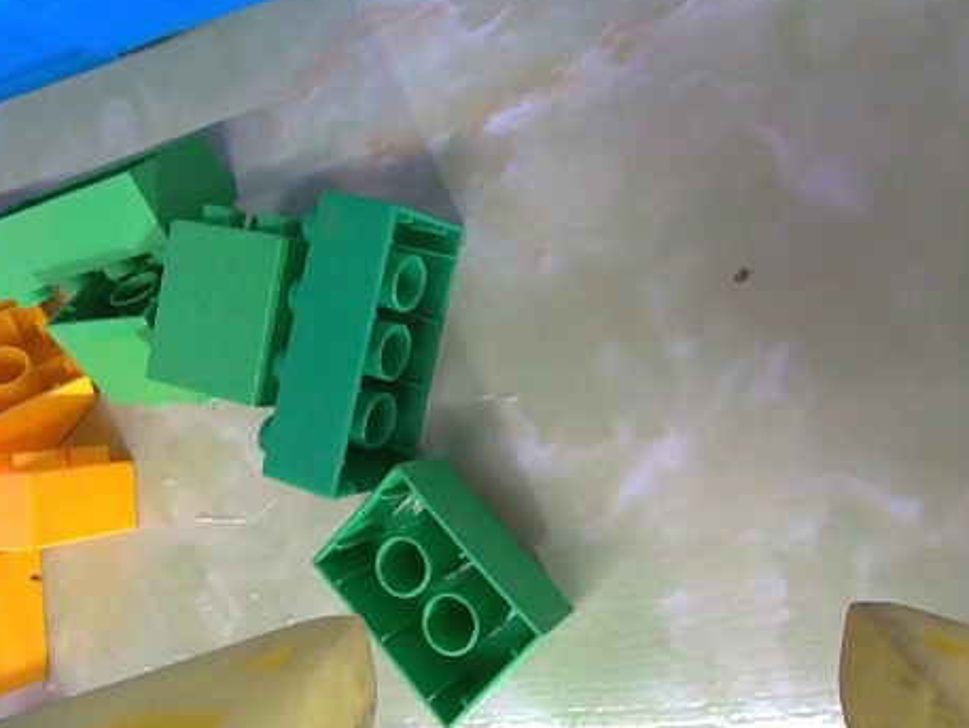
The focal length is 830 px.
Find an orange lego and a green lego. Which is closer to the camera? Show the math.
Orange lego: pixel (64, 495), depth ≈ 20.9 cm
Green lego: pixel (442, 580), depth ≈ 18.1 cm
Comparison: 18.1 < 20.9
Closer to the camera: green lego
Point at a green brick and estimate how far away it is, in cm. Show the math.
Pixel: (111, 217)
Opposite edges: (74, 180), (110, 264)
Size in pixels = √((110 − 74)² + (264 − 180)²) = 91 px
True size ≈ 2.2 cm
Distance from the camera = focal length × true size / size in pixels = 830 × 2.2 / 91 = 20.1 cm
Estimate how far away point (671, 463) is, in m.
0.183
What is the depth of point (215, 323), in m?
0.184
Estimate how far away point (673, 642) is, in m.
0.181
